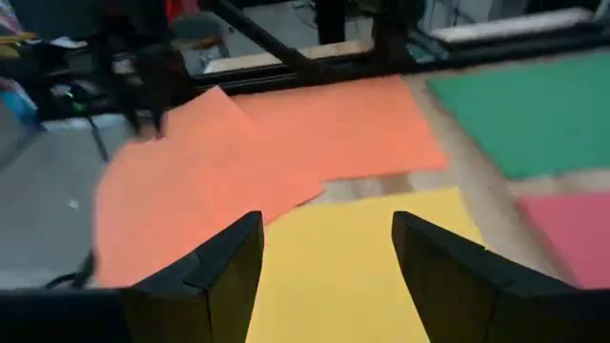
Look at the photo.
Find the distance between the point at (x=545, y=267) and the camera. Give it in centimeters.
It's about 24.6cm away.
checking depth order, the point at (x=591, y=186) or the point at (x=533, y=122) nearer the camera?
The point at (x=591, y=186) is the nearer one.
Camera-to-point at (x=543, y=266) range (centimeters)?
It's about 24.7cm away.
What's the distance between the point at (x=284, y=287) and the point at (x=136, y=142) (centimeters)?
Approximately 33.0cm.
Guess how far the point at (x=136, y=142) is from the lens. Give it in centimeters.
Somewhere near 45.0cm.
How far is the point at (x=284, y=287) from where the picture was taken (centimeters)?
25.8cm.
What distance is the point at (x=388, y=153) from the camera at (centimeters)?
Somewhere near 37.2cm.
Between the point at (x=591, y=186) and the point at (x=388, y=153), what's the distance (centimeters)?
I get 19.9cm.
